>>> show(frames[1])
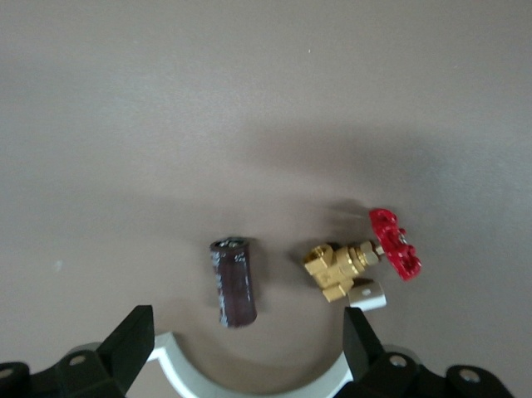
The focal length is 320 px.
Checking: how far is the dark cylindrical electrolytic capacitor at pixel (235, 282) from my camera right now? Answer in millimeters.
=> 229
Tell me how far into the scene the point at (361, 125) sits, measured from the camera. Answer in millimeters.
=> 228
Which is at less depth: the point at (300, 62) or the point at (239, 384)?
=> point at (300, 62)
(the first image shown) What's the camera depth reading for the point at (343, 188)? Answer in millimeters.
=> 238
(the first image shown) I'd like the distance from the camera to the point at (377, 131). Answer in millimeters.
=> 228
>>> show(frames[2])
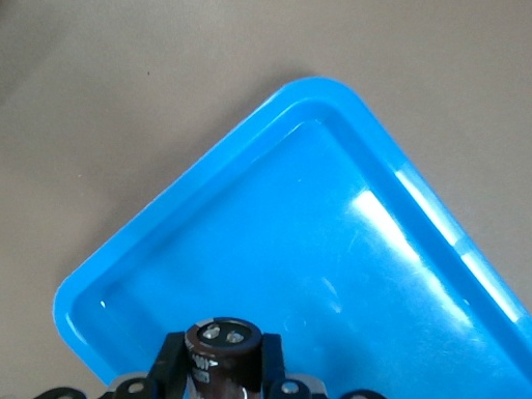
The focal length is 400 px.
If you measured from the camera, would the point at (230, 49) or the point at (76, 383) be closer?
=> point at (230, 49)
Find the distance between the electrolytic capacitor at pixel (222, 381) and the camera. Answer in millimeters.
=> 137
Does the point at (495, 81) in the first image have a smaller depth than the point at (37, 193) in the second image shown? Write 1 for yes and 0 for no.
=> 1
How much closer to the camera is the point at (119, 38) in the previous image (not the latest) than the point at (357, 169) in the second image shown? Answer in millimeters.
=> 54
